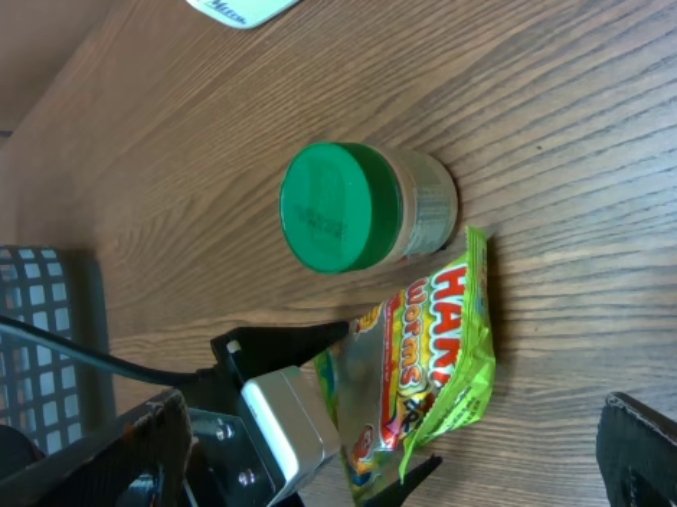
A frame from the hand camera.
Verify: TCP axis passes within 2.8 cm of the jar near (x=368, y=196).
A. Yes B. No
A. Yes

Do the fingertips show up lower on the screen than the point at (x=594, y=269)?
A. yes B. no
A. yes

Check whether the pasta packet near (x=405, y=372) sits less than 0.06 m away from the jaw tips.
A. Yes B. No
B. No

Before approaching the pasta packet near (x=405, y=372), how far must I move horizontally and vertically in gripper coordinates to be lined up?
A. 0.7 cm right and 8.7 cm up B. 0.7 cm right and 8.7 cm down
B. 0.7 cm right and 8.7 cm down

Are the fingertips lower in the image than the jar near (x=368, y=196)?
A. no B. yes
B. yes

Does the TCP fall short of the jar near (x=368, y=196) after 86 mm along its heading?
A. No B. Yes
B. Yes

